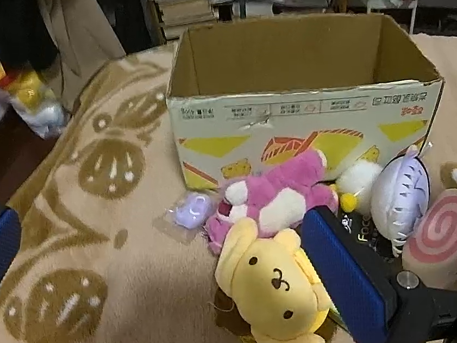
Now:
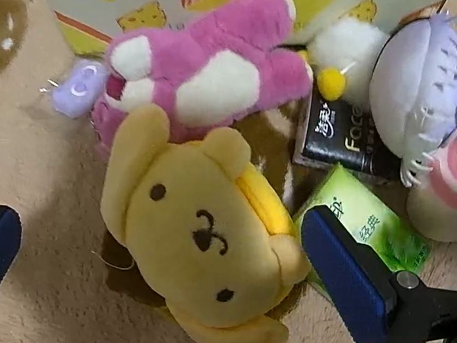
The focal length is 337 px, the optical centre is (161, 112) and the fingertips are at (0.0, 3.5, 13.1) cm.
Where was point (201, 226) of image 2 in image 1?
[276, 276]
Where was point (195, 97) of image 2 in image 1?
[270, 214]
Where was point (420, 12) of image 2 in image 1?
[406, 149]
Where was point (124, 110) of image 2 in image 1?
[231, 221]
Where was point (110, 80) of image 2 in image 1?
[221, 205]
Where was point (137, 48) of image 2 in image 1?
[240, 187]
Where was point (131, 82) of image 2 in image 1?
[235, 206]
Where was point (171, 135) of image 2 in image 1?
[258, 234]
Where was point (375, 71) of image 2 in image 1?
[373, 192]
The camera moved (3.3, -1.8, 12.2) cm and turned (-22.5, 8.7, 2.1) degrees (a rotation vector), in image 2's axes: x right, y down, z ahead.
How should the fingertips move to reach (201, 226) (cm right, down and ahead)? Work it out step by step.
Match in image 1: (276, 276)
Lens distortion: too large to triangulate
Depth ≈ 11.5 cm
Right of the camera ≈ 1.4 cm
Down from the camera ≈ 4.1 cm
From the fingertips = (right, down, depth) − fingertips = (1.4, 4.1, 11.5) − (0.0, 3.5, 13.1) = (1.4, 0.6, -1.6) cm
Would closing now pinch that exact spot? yes
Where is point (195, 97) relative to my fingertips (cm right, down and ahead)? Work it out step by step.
Match in image 1: (270, 214)
Lens distortion: too large to triangulate
Depth ≈ 15.5 cm
Right of the camera = (x − centre x) × depth / focal length = (195 − 161) × 15.5 / 337 = 1.6 cm
Down from the camera = (y − centre y) × depth / focal length = (97 − 112) × 15.5 / 337 = -0.7 cm
From the fingertips = (right, down, depth) − fingertips = (1.6, -0.7, 15.5) − (0.0, 3.5, 13.1) = (1.6, -4.2, 2.4) cm
Would closing now pinch that exact spot? no
